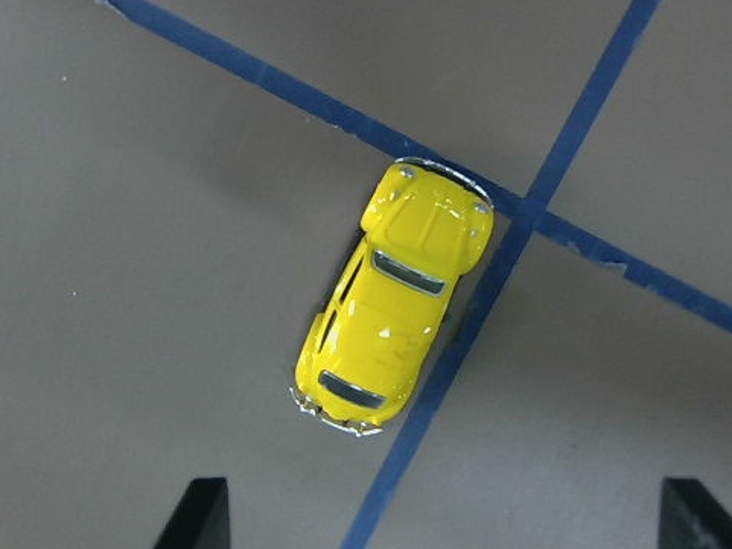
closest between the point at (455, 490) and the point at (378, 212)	The point at (378, 212).
